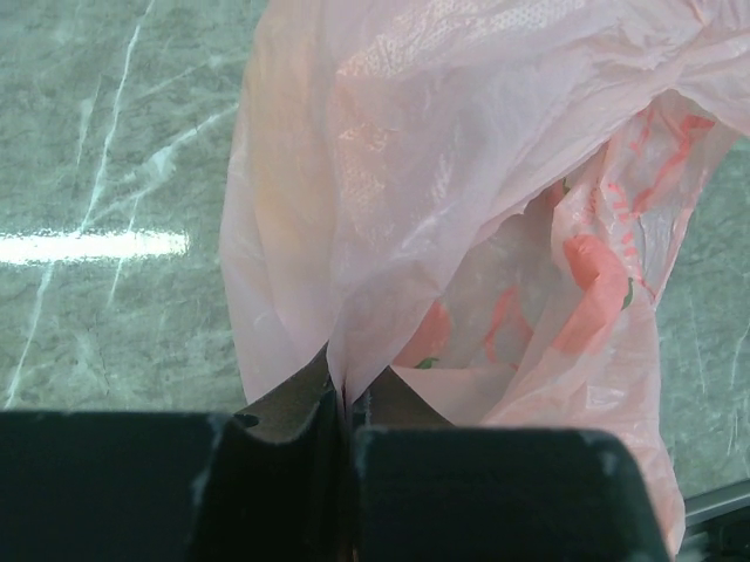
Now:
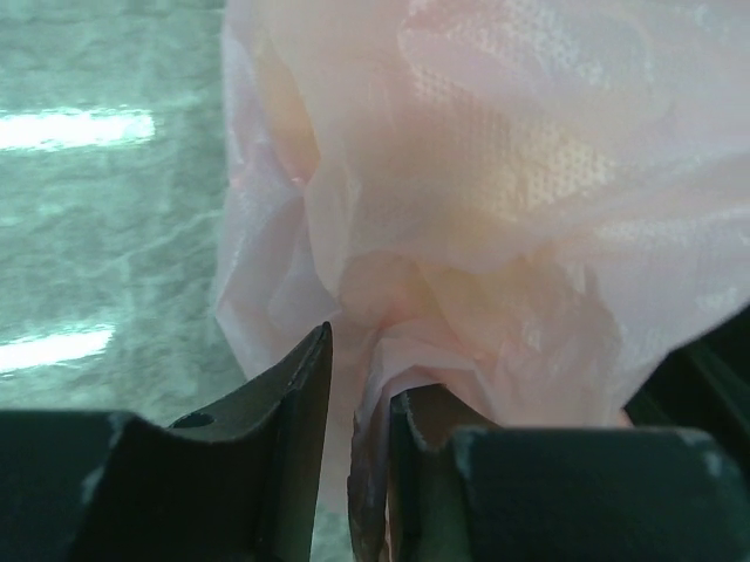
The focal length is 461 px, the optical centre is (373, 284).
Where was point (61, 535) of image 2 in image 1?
on the gripper
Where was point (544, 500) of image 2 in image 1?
on the gripper
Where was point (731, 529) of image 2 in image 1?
on the gripper
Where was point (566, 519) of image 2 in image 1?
on the gripper
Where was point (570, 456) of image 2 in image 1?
on the gripper
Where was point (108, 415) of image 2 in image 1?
on the gripper
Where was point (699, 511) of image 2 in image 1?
on the gripper
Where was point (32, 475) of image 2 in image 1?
on the gripper
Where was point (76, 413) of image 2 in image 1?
on the gripper
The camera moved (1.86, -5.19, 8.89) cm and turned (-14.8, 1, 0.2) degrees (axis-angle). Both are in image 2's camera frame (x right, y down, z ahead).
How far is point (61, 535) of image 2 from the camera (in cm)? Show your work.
Same point in image 1: it moves with the camera, so can't triangulate
Depth by eye ≈ 3.1 cm
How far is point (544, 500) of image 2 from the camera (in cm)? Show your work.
Same point in image 1: it moves with the camera, so can't triangulate
Depth by eye ≈ 3.0 cm
